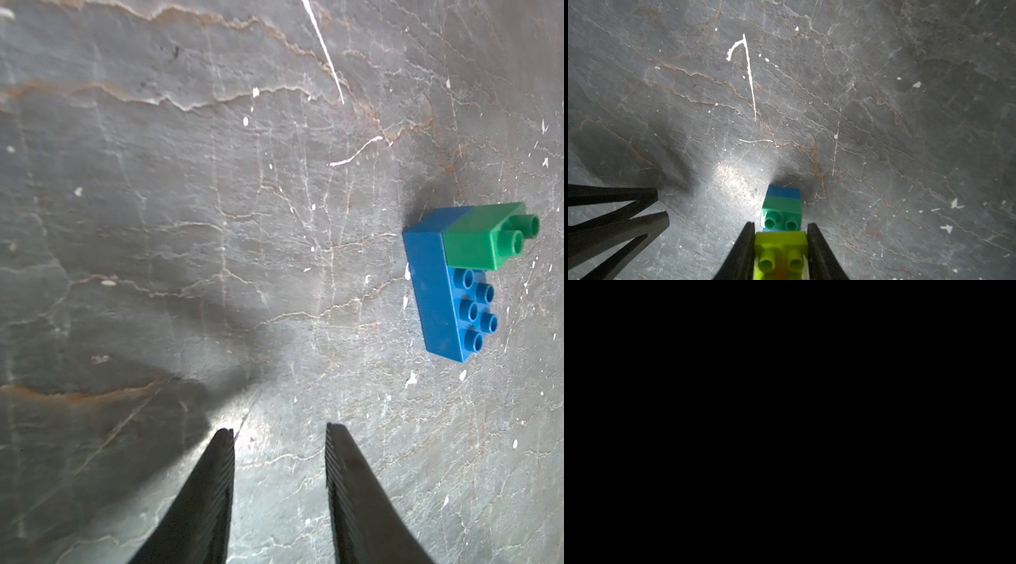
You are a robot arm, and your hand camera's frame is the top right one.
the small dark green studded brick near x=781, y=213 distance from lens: 5 in
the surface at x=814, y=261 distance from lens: 3 in
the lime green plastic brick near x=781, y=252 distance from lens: 3 in
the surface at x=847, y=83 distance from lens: 5 in
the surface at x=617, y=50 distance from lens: 5 in
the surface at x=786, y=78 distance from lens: 5 in
